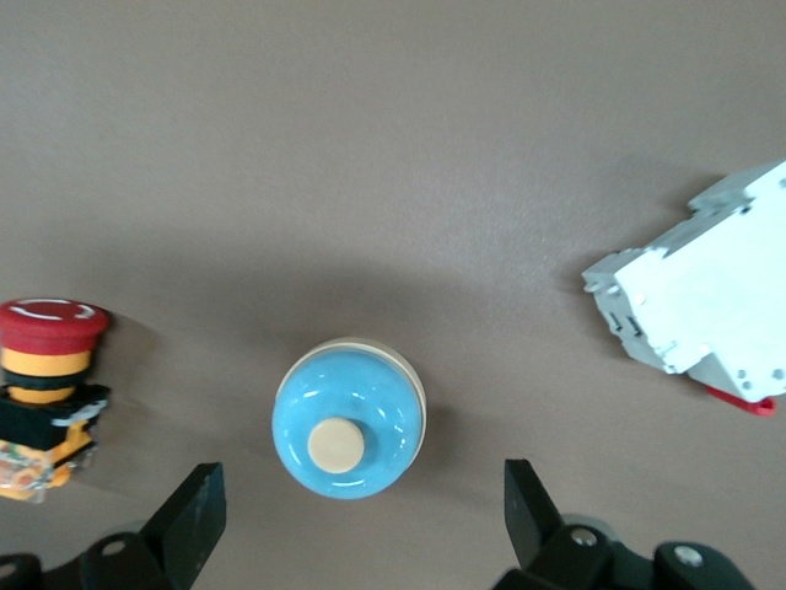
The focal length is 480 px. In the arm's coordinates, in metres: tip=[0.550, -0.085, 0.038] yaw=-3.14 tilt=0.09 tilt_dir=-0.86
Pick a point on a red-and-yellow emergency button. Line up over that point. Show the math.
Red-and-yellow emergency button: pixel (42, 382)
Spot straight below the gripper: (366, 462)
Offset right in the image ≈ -0.129 m
Offset up in the image ≈ 0.026 m
Image right, in the arm's axes = (cos(yaw), sin(yaw)) = (cos(-3.14), sin(-3.14)) = (-1.000, -0.002)
Image up, in the arm's axes = (-sin(yaw), cos(yaw)) = (0.002, -1.000)
Move = offset right × image right + offset up × image up = -0.129 × (-1.000, -0.002) + 0.026 × (0.002, -1.000) = (0.129, -0.026) m
Goal = tip + move = (0.550, -0.085) + (0.129, -0.026) = (0.679, -0.111) m
Length of the move = √(0.129² + (-0.026)²) = 0.132 m
Lined up before moving (within 0.02 m)? 0.132 ≥ 0.02, so no
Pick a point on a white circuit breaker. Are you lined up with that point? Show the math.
White circuit breaker: pixel (699, 302)
Spot straight below the gripper: (366, 462)
Offset right in the image ≈ 0.117 m
Offset up in the image ≈ 0.056 m
Image right, in the arm's axes = (cos(yaw), sin(yaw)) = (cos(-3.14), sin(-3.14)) = (-1.000, -0.002)
Image up, in the arm's axes = (-sin(yaw), cos(yaw)) = (0.002, -1.000)
Move = offset right × image right + offset up × image up = 0.117 × (-1.000, -0.002) + 0.056 × (0.002, -1.000) = (-0.117, -0.056) m
Goal = tip + move = (0.550, -0.085) + (-0.117, -0.056) = (0.433, -0.141) m
Length of the move = √((-0.117)² + (-0.056)²) = 0.130 m
Lined up (within 0.02 m)? 0.130 ≥ 0.02, so no
